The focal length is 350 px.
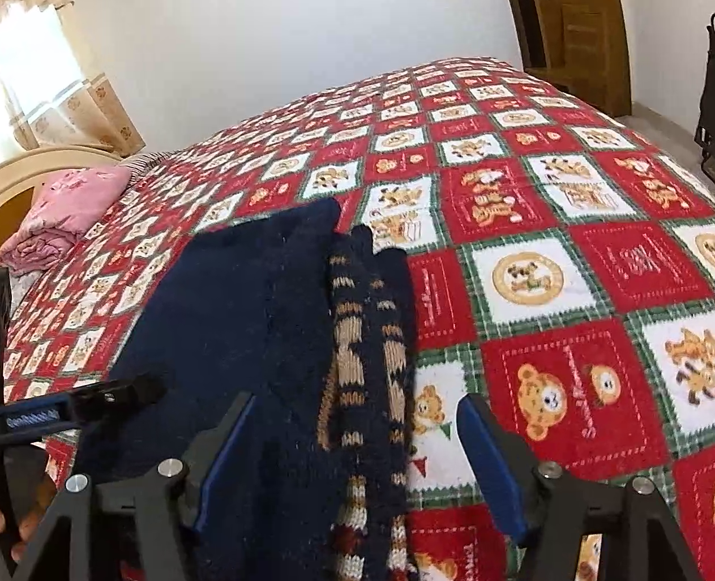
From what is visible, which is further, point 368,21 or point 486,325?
point 368,21

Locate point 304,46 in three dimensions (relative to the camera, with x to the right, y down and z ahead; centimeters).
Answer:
(-29.9, -140.7, 161.6)

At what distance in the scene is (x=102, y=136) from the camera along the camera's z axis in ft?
4.49

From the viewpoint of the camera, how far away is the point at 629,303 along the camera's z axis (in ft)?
0.59

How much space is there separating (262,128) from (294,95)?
1018 millimetres

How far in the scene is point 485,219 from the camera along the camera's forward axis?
291mm

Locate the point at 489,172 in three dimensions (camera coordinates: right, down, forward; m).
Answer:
(0.147, -0.131, 0.350)

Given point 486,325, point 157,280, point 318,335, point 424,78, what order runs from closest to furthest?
1. point 318,335
2. point 486,325
3. point 157,280
4. point 424,78

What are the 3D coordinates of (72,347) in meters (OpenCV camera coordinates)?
(-0.424, 0.080, 0.382)

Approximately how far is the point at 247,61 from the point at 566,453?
218.3 centimetres

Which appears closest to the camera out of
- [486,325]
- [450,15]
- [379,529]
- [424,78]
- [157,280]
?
[379,529]

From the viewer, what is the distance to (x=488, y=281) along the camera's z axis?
0.774 ft

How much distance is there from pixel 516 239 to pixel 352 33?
197.0cm

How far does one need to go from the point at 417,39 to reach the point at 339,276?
6.853ft

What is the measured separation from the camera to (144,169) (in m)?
1.31

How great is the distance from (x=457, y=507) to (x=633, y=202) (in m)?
0.31

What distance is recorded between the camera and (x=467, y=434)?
0.10 meters

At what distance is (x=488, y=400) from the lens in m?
0.17

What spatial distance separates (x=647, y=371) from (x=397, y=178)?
339 mm

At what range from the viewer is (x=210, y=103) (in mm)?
1740

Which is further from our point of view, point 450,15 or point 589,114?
point 450,15

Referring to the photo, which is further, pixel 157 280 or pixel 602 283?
pixel 157 280

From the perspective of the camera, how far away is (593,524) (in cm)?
5.5
